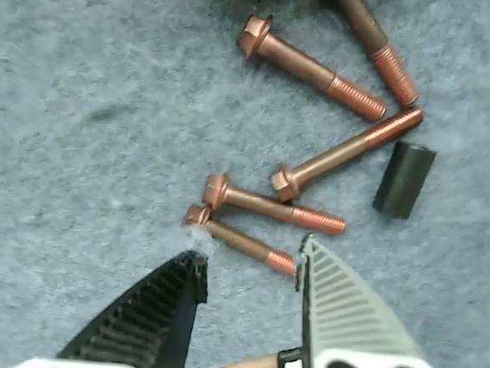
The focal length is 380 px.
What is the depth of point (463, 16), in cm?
16.7
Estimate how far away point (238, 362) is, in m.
0.227
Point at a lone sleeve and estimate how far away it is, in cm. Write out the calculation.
Pixel: (405, 178)
Opposite edges: (389, 216), (417, 145)
Span in the image = √((417 − 389)² + (216 − 145)²) = 76 px
True span ≈ 3.5 cm
Depth = focal length × true span ÷ span in the image = 380 × 3.5 ÷ 76 = 17.5 cm
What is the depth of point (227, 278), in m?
0.212
